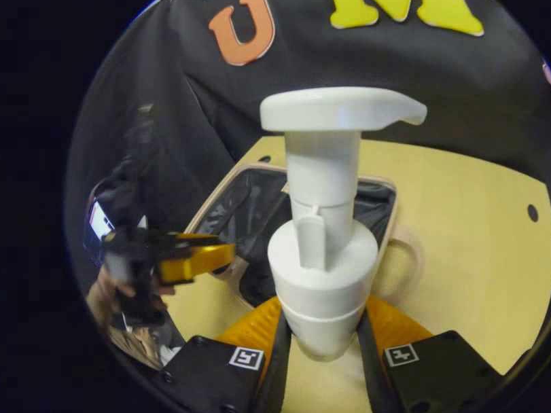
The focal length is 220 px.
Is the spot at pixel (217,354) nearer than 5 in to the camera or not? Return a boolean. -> true
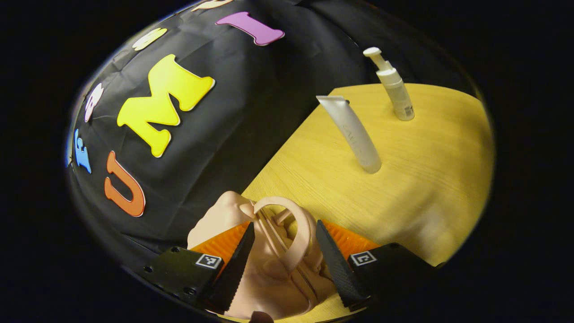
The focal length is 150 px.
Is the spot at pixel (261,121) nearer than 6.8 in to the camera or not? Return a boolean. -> false
